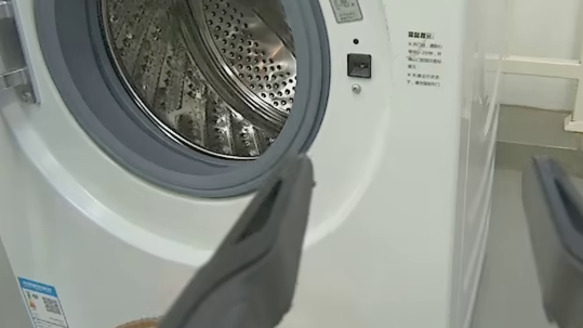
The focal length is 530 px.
Of the two, the point at (514, 165) and the point at (58, 56), which is closest to the camera?

The point at (58, 56).

Which is further off, the point at (401, 183) or the point at (190, 209)?

The point at (190, 209).

How far off is the point at (40, 8) from the point at (358, 89)?

36.2 cm.

Distance of the point at (503, 145) from camera < 200 cm? Answer yes or no.

Yes.

Roughly how far is the point at (514, 165) from the point at (401, 183) in the actual scene?

85.1 cm.

Between the point at (190, 209) and the point at (58, 56), how far is it?

22.1 cm.

Identify the one closer to the camera: the point at (40, 8) or the point at (358, 89).

The point at (358, 89).

